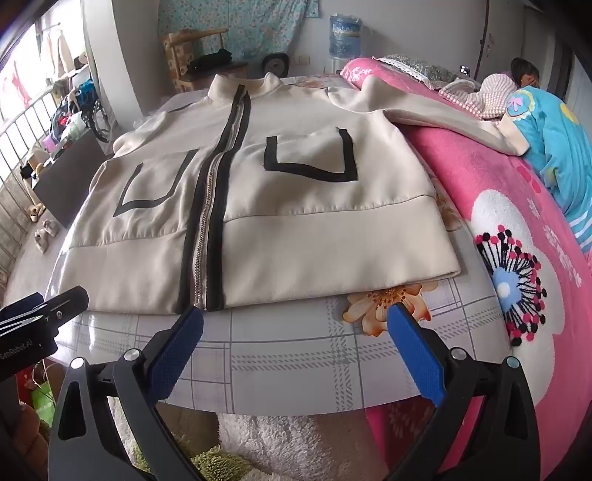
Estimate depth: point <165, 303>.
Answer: Approximately 174 mm
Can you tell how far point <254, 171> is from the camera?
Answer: Approximately 235 mm
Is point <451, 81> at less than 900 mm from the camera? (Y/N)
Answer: Y
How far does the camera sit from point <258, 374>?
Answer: Approximately 150 mm
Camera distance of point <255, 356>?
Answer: Approximately 159 mm
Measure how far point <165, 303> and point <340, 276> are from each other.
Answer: Approximately 152 mm
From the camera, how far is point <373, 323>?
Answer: Approximately 167 mm
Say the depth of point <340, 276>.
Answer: Approximately 179 mm
